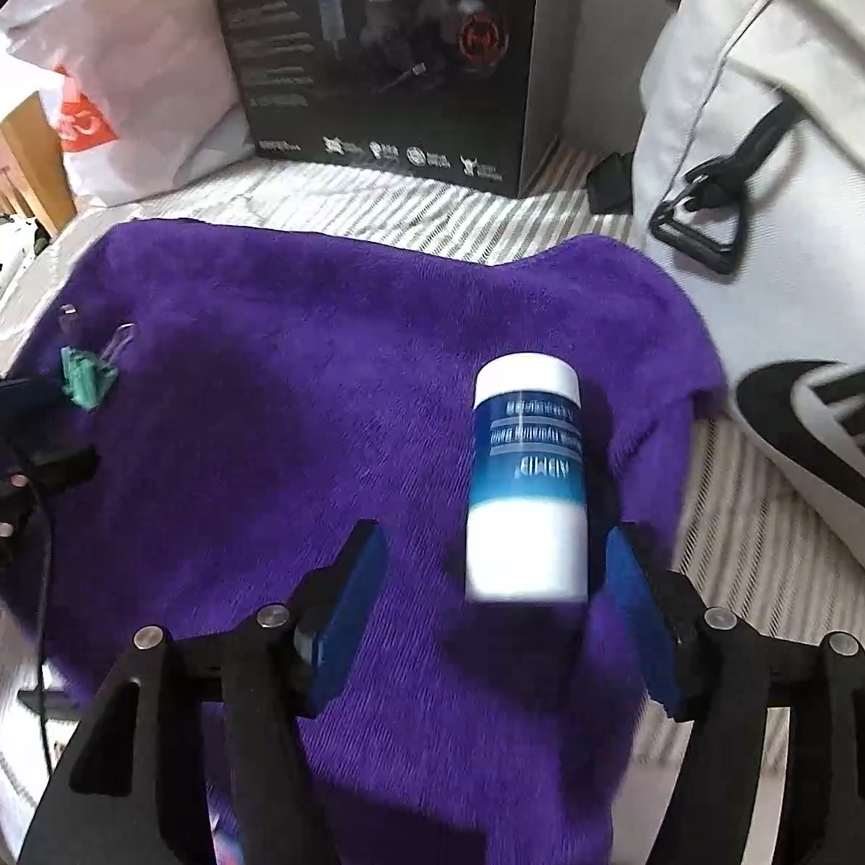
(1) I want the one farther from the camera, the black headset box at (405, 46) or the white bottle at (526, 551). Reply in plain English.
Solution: The black headset box, by depth.
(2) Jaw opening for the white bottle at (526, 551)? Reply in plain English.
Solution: Looks like 3.2 cm.
